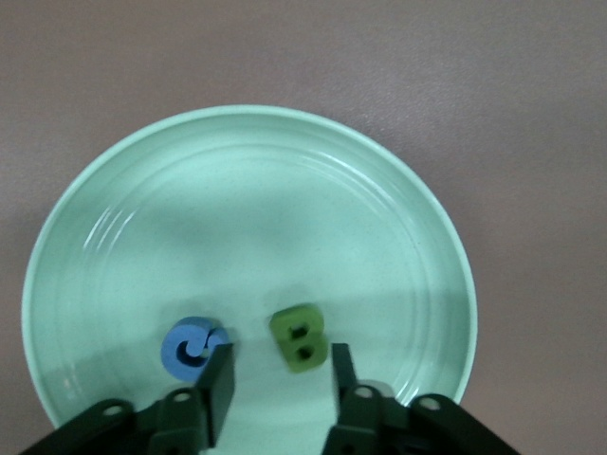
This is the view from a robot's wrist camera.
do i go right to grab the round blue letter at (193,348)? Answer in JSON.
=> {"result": false}
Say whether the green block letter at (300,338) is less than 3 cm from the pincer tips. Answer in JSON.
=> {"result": true}
